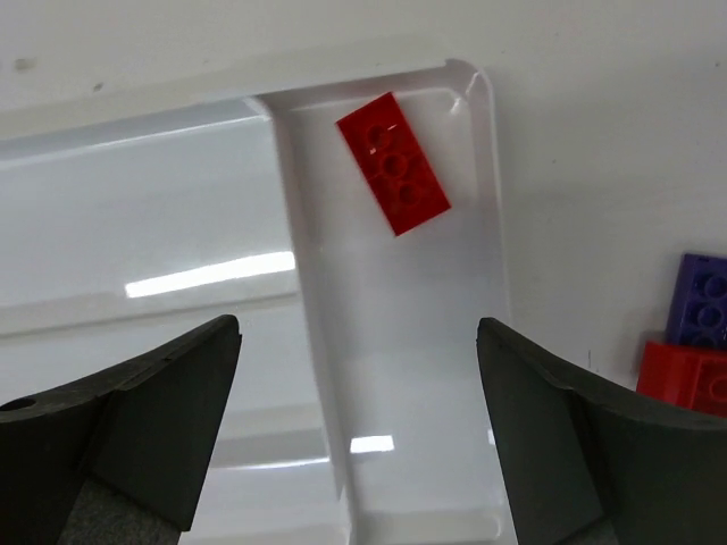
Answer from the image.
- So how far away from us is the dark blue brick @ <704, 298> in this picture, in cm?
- about 23.2 cm
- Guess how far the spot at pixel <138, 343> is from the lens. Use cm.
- about 25.7 cm
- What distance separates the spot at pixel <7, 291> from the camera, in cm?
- about 25.6 cm
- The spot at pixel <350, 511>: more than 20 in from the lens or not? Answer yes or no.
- no
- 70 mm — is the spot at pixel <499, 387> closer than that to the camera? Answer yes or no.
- no
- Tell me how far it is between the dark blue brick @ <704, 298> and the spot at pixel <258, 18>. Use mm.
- about 278 mm
